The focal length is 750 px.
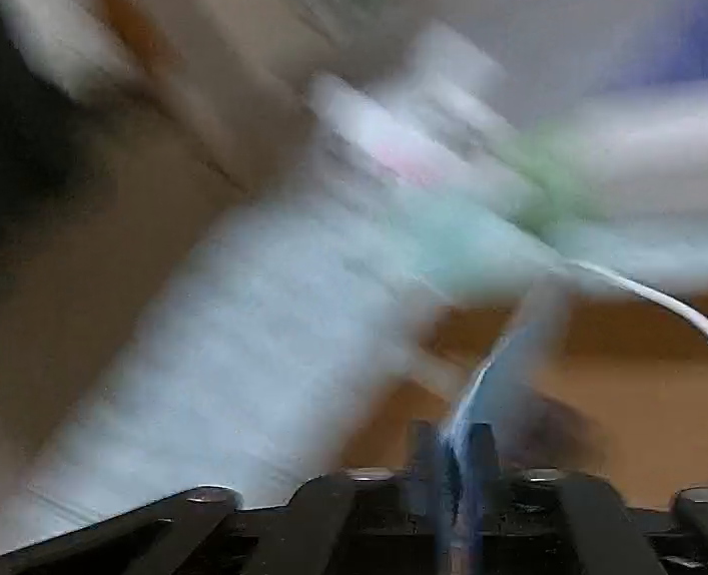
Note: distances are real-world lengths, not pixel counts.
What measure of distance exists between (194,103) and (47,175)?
0.703m

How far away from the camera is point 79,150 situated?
1.120 metres

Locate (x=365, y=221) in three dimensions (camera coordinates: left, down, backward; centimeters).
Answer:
(-1.0, -6.3, -72.5)

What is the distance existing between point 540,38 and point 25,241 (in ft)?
3.640

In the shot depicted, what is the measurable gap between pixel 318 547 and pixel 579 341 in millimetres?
336

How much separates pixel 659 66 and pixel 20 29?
96.9 cm

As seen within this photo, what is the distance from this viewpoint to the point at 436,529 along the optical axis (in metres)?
0.101

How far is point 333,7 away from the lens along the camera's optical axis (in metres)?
1.804

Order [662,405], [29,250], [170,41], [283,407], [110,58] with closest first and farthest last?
[662,405] → [283,407] → [110,58] → [29,250] → [170,41]

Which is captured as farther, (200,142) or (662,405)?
(200,142)

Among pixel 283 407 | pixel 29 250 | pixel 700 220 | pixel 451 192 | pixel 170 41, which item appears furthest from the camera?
pixel 170 41

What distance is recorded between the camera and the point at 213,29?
1.738 meters

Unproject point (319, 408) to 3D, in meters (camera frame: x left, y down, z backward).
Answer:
(0.025, 0.086, -0.532)

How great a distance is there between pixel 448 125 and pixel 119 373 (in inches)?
51.57

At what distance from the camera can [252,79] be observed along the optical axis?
5.963 ft

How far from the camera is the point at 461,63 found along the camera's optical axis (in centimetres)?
50.2

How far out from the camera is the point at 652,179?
0.438 metres

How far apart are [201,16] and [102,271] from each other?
65.5 cm

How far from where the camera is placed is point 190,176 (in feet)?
5.670

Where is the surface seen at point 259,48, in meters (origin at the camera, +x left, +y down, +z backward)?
(0.249, -0.601, -1.827)

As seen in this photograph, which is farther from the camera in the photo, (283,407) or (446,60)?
(283,407)

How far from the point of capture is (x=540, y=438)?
14.05 inches

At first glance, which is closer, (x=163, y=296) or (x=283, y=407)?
(x=283, y=407)
